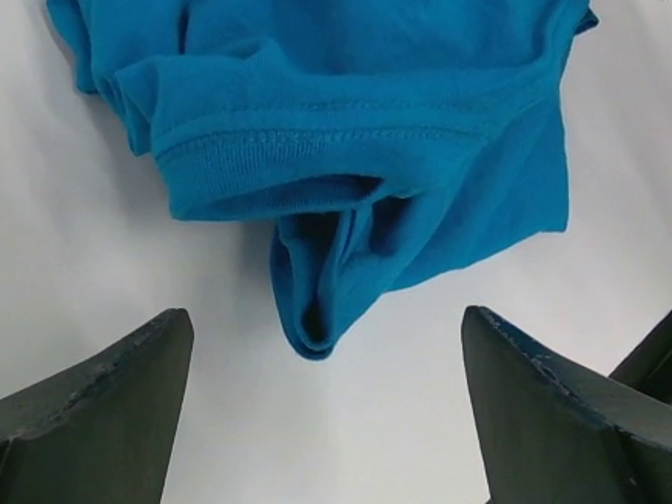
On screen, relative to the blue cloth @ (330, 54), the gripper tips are lower.
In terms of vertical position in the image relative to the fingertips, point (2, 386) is further down.
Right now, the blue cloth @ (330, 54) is 8.0 cm from the gripper tips.
